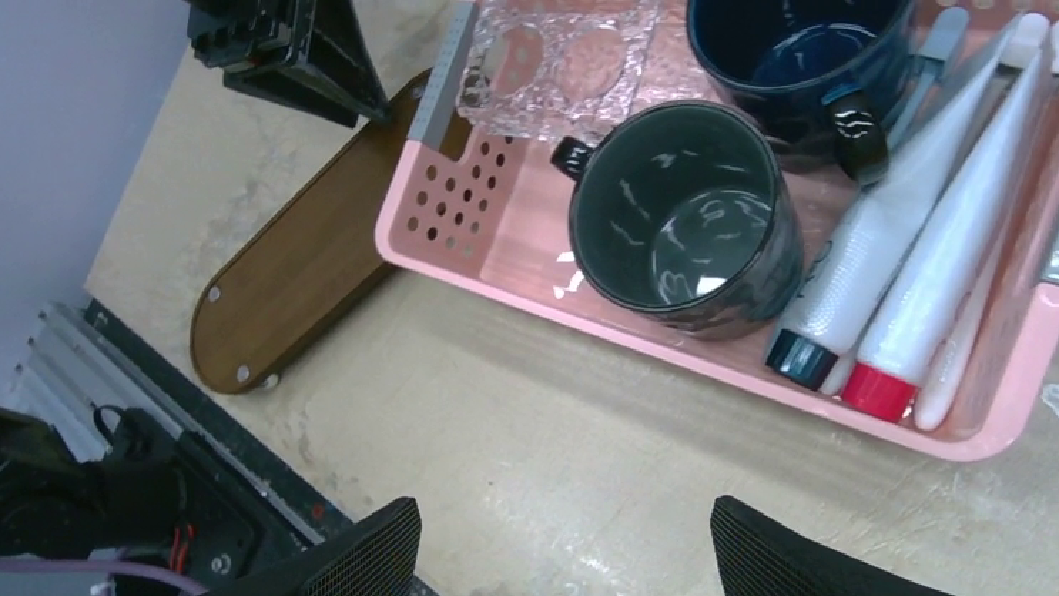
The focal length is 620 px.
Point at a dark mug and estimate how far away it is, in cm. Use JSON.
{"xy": [683, 227], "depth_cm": 32.6}
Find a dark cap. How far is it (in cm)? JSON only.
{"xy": [801, 360], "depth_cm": 27.1}
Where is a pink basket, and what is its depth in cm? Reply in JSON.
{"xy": [469, 228], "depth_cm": 37.1}
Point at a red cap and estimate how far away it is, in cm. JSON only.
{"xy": [877, 392], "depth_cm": 26.2}
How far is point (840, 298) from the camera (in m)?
0.27
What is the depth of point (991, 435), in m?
0.20
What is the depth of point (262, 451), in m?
0.46
